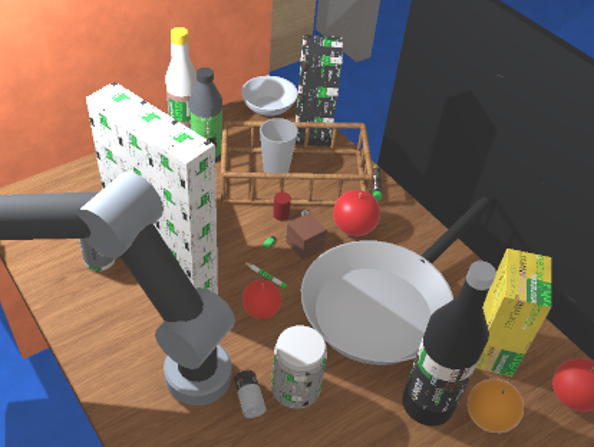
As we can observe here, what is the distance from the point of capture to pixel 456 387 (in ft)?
3.165

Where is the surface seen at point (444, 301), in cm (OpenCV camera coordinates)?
(23.3, 12.3, 116.0)

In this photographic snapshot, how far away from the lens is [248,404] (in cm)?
100.4

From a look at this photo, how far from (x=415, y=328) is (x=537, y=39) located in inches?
25.71

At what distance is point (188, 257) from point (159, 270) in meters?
0.143

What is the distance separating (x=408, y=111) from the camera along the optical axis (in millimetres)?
1846

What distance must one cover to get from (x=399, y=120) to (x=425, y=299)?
2.612 ft

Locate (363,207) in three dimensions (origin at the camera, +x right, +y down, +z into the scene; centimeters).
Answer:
(11.2, -2.6, 123.7)

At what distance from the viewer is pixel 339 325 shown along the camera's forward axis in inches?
45.06

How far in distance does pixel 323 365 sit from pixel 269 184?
474 mm

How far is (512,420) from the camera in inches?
39.28

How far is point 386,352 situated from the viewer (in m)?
1.115

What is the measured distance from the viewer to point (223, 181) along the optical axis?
1.278m

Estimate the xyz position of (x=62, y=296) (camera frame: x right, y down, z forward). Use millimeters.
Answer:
(-382, 119, 1148)

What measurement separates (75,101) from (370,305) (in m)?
0.697

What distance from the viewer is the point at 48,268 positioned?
1187mm

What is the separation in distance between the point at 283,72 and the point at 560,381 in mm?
1880

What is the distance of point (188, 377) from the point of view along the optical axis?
1.012 metres
